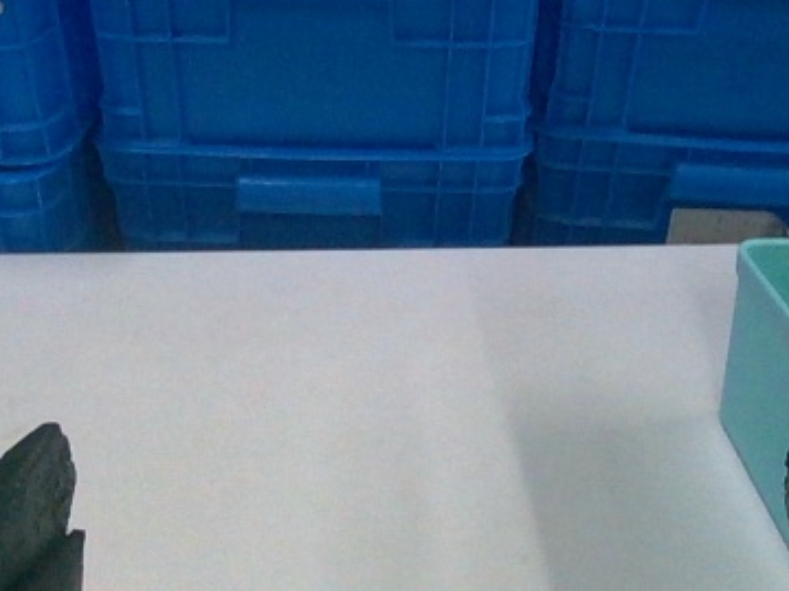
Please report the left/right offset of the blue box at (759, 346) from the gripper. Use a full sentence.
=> The lateral move that lines the hand up with the blue box at (759, 346) is 17.2 cm right.
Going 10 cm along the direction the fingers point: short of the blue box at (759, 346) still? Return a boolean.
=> True
